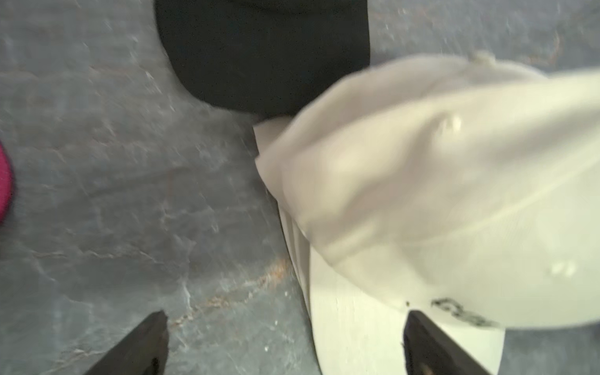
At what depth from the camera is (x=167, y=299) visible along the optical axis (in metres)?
0.163

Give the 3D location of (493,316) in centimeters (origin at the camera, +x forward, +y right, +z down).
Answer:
(13.4, 9.0, 5.7)

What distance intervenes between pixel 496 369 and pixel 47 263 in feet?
1.101

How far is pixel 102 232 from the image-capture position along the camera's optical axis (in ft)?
0.521

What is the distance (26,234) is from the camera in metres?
0.145

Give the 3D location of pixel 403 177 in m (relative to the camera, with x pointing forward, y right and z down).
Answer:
(0.127, 0.047, -0.005)

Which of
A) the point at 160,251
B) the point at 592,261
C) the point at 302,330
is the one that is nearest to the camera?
the point at 592,261

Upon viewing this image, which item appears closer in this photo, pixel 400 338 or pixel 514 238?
pixel 514 238

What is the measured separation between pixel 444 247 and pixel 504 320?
0.051 metres

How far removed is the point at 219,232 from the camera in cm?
18.4

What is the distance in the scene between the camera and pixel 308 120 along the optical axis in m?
0.168

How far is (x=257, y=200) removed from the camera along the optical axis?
0.199m

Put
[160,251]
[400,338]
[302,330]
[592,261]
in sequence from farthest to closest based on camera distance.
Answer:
1. [400,338]
2. [302,330]
3. [160,251]
4. [592,261]

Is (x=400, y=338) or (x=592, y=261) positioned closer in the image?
(x=592, y=261)

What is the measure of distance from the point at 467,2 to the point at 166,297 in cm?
46.7

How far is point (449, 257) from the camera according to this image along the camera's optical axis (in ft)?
0.393

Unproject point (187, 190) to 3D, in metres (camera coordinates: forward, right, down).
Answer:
(0.183, -0.081, 0.002)

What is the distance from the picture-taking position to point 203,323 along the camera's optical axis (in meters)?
0.168

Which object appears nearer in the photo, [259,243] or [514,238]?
[514,238]

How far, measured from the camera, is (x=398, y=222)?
12.7 centimetres

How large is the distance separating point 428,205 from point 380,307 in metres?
0.123

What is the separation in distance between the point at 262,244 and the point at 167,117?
11.4 centimetres

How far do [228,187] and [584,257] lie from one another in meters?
0.180
